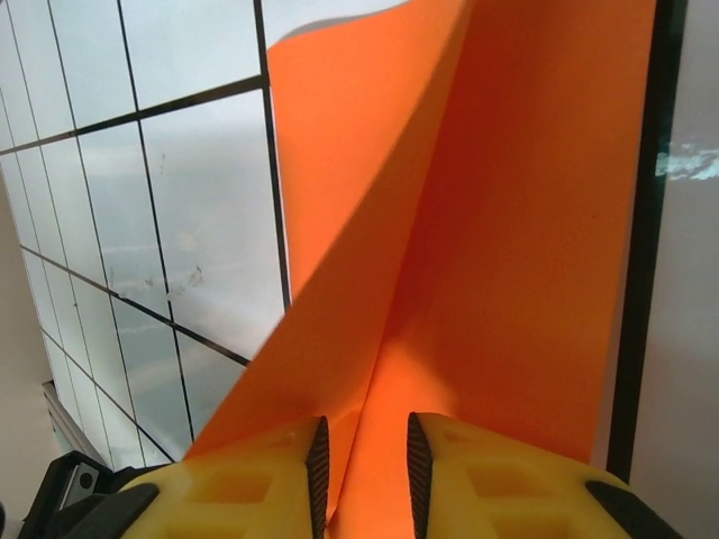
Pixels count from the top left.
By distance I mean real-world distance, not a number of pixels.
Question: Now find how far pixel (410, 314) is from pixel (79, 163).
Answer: Best guess: 263 mm.

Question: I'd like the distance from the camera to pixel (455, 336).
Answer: About 101 mm.

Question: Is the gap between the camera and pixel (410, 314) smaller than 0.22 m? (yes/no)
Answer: yes

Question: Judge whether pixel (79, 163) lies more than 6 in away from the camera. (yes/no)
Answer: yes

